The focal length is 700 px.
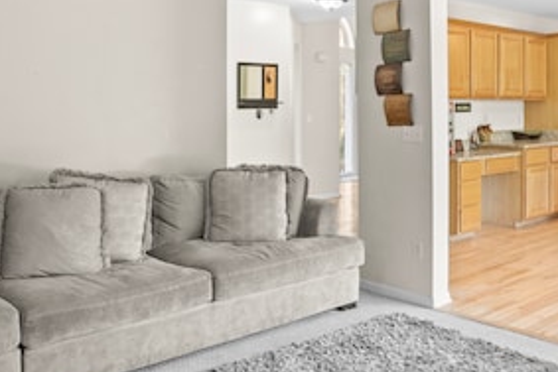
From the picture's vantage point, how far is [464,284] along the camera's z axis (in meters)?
5.13

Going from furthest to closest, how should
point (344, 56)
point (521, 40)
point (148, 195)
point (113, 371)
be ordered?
point (344, 56), point (521, 40), point (148, 195), point (113, 371)

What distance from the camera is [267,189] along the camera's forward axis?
4.48 metres

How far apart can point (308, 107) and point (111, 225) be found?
5.93 m

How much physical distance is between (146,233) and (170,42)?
1488 millimetres

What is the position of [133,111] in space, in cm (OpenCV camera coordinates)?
(-98, -51, 489)

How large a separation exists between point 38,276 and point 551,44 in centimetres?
672

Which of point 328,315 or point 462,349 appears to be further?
point 328,315

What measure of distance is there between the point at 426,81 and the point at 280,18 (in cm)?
371

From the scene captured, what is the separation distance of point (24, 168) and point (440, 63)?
107 inches

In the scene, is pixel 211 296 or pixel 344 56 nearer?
pixel 211 296

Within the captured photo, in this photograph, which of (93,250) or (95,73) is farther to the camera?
(95,73)

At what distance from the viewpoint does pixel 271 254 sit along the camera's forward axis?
4.11 metres

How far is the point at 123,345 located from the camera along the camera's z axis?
347 cm

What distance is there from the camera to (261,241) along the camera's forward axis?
173 inches

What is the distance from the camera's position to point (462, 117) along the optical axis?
7841 millimetres

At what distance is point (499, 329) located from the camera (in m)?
4.04

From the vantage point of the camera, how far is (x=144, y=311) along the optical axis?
138 inches

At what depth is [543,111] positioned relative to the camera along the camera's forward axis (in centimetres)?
838

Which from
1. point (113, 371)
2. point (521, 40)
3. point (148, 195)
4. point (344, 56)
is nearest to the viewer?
point (113, 371)

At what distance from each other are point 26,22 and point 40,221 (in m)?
1.37

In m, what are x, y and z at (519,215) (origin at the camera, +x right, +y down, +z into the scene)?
(2.61, 0.32, 7.43)

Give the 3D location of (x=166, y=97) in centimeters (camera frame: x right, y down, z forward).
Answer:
(-78, -63, 505)
